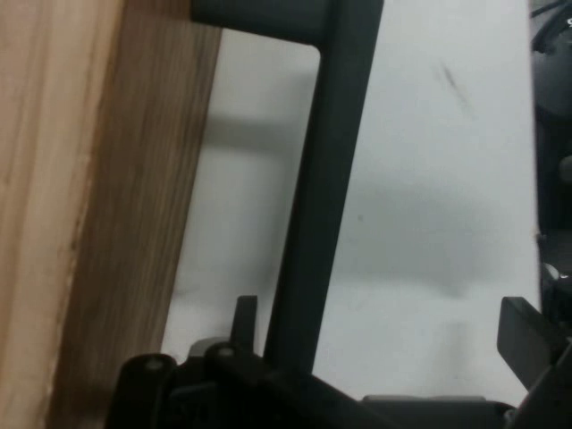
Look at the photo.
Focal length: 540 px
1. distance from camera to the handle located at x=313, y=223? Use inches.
About 5 in
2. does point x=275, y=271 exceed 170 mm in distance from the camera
Yes
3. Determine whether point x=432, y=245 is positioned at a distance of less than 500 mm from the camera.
Yes
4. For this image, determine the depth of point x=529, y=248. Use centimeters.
About 24 cm
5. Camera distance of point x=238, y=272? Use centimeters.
About 24 cm
